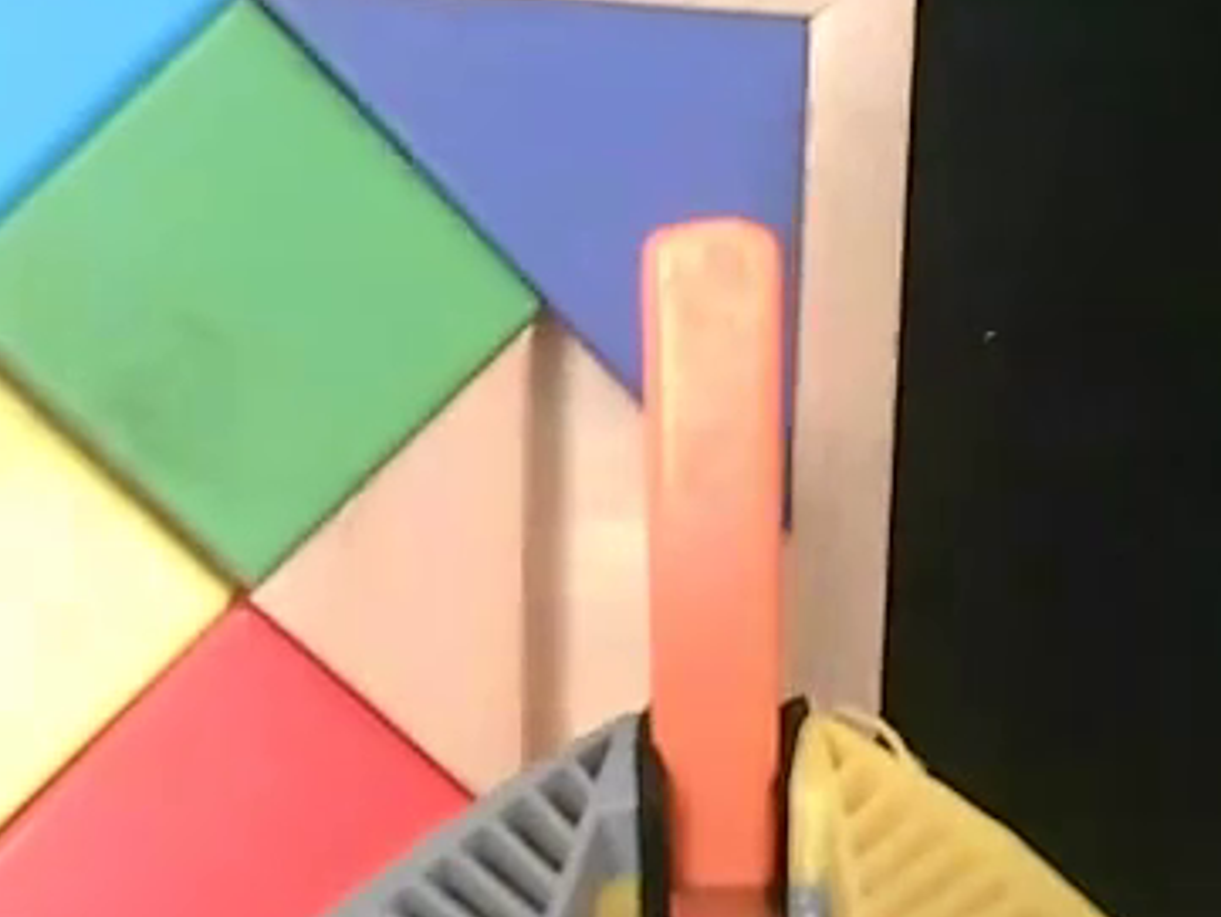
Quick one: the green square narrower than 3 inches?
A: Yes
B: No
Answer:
A
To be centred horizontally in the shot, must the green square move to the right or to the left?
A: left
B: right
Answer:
B
